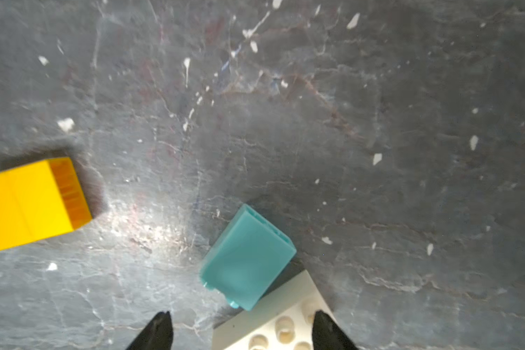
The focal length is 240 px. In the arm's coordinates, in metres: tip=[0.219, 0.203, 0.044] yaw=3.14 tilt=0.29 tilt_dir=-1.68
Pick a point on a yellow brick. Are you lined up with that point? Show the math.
Yellow brick: at (30, 204)
Where the gripper would land: (245, 291)
Error right in the picture ≈ -0.097 m
Error up in the picture ≈ 0.041 m
Picture right, in the arm's axes = (cos(yaw), sin(yaw)) = (cos(3.14), sin(3.14)) = (-1.000, 0.002)
Picture up, in the arm's axes = (-sin(yaw), cos(yaw)) = (-0.002, -1.000)
Move = error right × picture right + error up × picture up = -0.097 × (-1.000, 0.002) + 0.041 × (-0.002, -1.000) = (0.097, -0.041) m
Target = tip + move = (0.219, 0.203) + (0.097, -0.041) = (0.316, 0.162) m
Length of the move = √(0.097² + (-0.041)²) = 0.105 m
Lined up (within 0.02 m)? 0.105 ≥ 0.02, so no
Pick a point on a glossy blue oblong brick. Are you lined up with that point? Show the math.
Glossy blue oblong brick: at (251, 253)
Where the gripper would land: (245, 291)
Error right in the picture ≈ 0.003 m
Error up in the picture ≈ 0.019 m
Picture right, in the arm's axes = (cos(yaw), sin(yaw)) = (cos(3.14), sin(3.14)) = (-1.000, 0.002)
Picture up, in the arm's axes = (-sin(yaw), cos(yaw)) = (-0.002, -1.000)
Move = error right × picture right + error up × picture up = 0.003 × (-1.000, 0.002) + 0.019 × (-0.002, -1.000) = (-0.003, -0.019) m
Target = tip + move = (0.219, 0.203) + (-0.003, -0.019) = (0.216, 0.184) m
Length of the move = √((-0.003)² + (-0.019)²) = 0.019 m
Lined up (within 0.02 m)? 0.019 < 0.02, so yes
